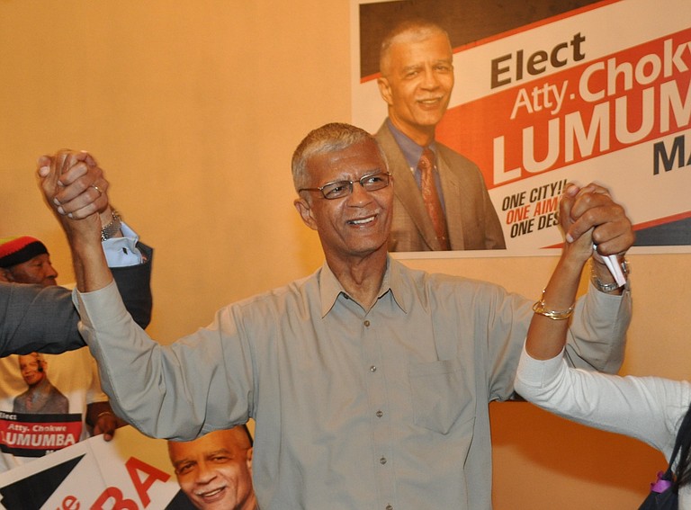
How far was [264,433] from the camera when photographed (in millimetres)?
1778

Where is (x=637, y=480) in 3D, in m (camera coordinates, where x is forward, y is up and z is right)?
(3.15, -0.95, 1.22)

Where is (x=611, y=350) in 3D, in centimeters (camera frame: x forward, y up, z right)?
(152, -19, 54)

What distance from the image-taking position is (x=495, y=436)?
3.35m

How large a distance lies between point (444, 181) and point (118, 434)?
1.74 metres

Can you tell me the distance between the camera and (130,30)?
147 inches

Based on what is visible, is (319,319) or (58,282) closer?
(319,319)

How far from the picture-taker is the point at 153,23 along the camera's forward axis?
371 centimetres

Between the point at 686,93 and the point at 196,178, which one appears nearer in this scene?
the point at 686,93

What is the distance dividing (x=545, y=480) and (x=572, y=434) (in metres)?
0.24

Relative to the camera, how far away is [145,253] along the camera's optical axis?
1631mm

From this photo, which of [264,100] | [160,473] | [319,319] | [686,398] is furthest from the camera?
[264,100]

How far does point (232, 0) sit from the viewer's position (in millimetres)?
3598

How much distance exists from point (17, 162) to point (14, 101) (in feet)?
1.05

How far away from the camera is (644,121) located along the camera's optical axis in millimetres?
3113

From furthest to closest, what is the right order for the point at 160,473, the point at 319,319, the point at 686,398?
the point at 160,473 → the point at 319,319 → the point at 686,398

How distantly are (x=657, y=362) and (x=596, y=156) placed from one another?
0.90m

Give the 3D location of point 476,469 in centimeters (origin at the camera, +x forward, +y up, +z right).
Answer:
(174, -50, 30)

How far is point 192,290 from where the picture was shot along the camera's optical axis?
3701 millimetres

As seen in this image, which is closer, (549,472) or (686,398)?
(686,398)

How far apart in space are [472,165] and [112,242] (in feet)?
6.92

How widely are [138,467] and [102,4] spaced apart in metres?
2.30

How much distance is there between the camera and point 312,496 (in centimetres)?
169
